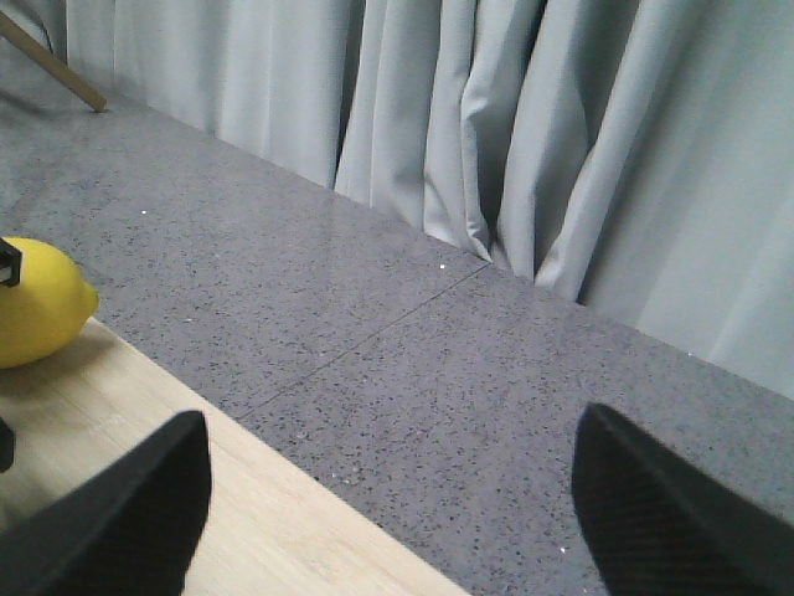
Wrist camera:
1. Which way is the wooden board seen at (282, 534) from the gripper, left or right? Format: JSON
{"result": "left"}
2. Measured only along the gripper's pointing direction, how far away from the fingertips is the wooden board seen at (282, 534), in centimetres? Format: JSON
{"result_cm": 10.8}
